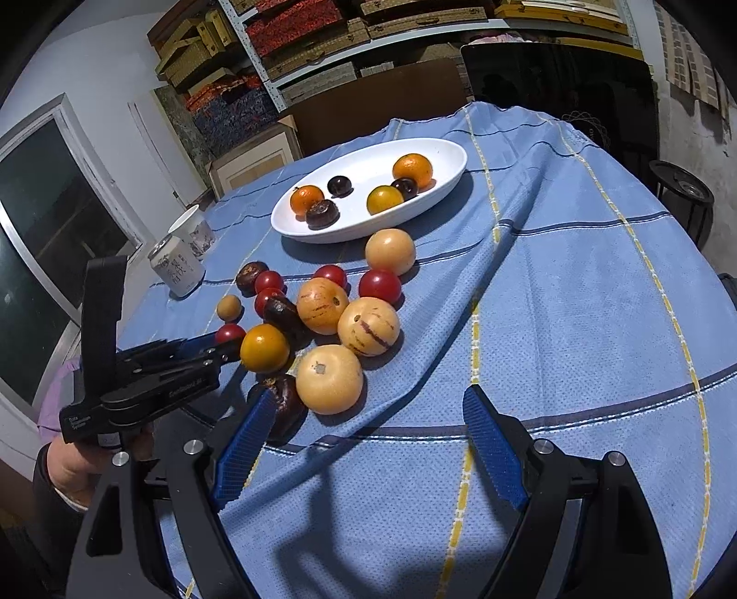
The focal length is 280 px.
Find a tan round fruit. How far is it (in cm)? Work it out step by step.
Pixel: (328, 375)
Edge pixels: (326, 345), (332, 414)
Span in pixels = √((332 − 326)² + (414 − 345)²) = 69 px
Actual span ≈ 4.3 cm
Depth = focal length × actual span ÷ span in pixels = 280 × 4.3 ÷ 69 = 17.4 cm
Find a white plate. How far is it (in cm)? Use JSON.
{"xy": [367, 167], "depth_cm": 40.4}
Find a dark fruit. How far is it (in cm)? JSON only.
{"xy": [247, 277], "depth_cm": 29.0}
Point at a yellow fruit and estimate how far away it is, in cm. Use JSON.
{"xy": [265, 348], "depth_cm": 19.6}
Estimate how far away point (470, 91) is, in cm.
91.8
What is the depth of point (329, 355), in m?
0.169
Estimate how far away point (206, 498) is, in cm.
5.1
